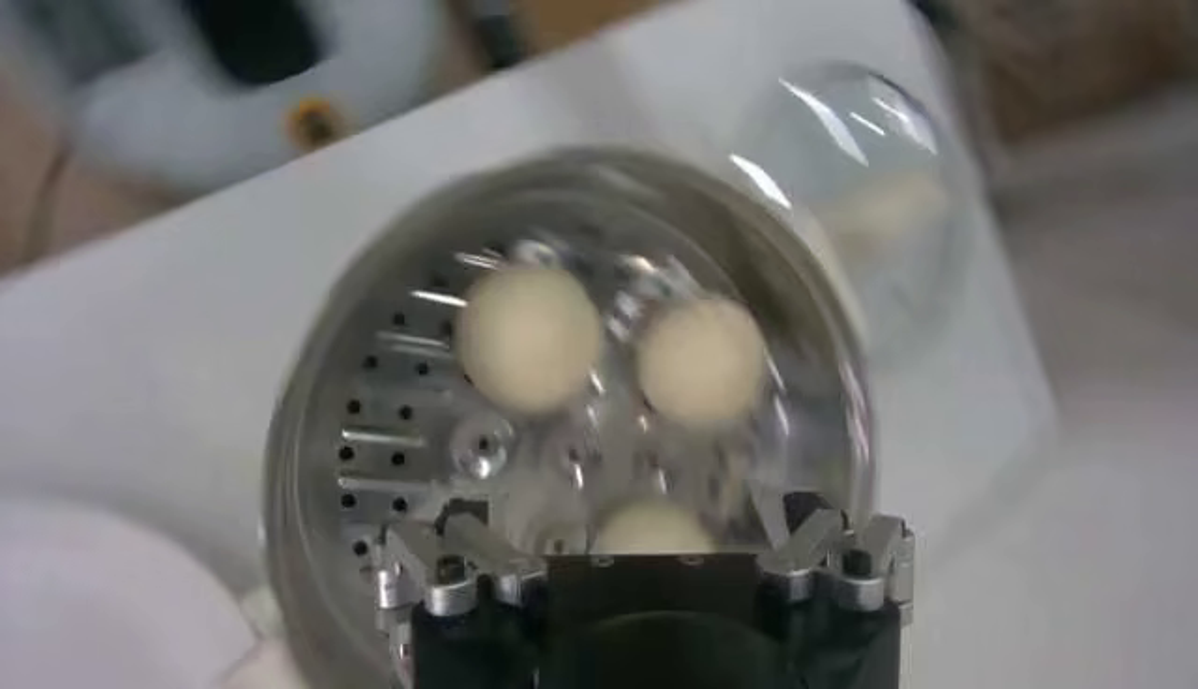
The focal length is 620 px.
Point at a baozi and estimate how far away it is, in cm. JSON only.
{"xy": [530, 334], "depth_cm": 29.2}
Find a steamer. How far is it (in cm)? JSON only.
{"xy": [307, 405], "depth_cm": 28.0}
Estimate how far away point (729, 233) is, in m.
0.323
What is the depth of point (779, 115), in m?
0.561
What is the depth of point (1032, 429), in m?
0.700
